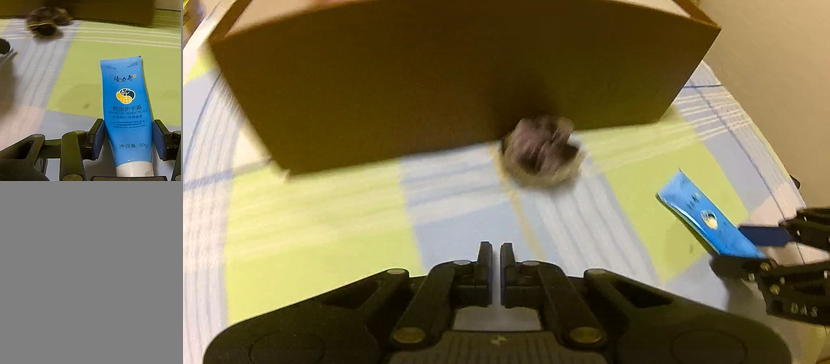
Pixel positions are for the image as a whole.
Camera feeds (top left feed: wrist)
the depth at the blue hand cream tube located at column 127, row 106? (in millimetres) 146
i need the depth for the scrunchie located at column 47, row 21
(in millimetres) 230
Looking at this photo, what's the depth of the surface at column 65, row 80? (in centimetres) 21.4
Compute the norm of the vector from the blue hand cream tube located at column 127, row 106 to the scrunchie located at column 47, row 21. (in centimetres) 15.6
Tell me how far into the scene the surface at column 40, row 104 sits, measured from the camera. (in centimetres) 20.4
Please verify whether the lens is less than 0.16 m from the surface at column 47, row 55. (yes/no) No
